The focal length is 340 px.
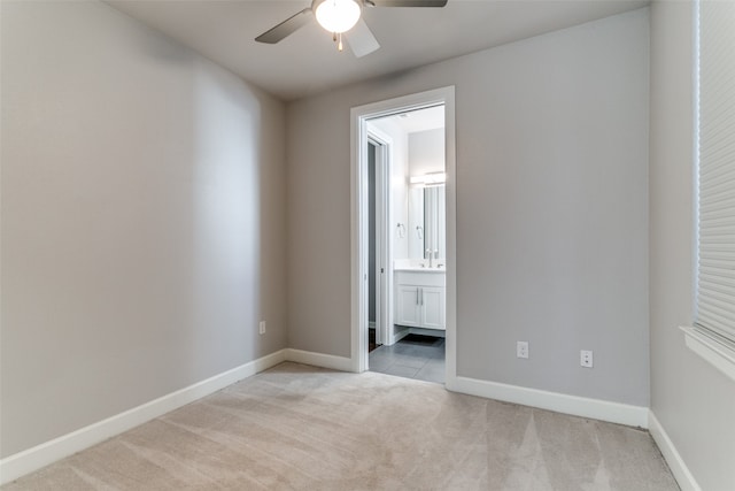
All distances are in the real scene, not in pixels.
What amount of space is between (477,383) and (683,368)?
4.16 ft

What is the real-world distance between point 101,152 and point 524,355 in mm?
3029

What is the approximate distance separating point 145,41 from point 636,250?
3428 mm

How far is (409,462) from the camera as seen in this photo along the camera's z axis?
1793 millimetres

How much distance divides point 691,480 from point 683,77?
1787 millimetres

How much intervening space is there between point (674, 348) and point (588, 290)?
1.95ft

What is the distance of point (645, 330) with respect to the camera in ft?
6.93

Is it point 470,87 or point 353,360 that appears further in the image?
point 353,360

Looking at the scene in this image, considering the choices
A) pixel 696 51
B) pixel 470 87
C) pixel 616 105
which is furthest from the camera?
pixel 470 87

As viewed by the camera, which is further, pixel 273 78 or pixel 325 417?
pixel 273 78

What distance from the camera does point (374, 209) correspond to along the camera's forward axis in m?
4.25

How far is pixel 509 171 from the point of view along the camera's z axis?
2.48m

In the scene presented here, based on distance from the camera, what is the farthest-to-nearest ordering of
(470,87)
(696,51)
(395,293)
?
(395,293), (470,87), (696,51)

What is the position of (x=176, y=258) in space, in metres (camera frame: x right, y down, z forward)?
(-1.36, 0.09, 2.45)

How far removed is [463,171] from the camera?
2639mm

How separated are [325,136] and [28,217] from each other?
2.22 meters

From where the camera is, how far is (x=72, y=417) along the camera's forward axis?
1.90 meters

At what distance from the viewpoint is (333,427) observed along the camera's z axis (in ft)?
7.06

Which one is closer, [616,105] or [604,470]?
[604,470]

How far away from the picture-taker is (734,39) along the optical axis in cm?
117

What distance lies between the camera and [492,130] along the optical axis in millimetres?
2547

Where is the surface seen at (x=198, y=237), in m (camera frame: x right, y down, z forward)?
(-1.29, -0.06, 2.61)

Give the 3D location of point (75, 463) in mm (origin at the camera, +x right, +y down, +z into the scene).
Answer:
(-1534, 1145, 1803)
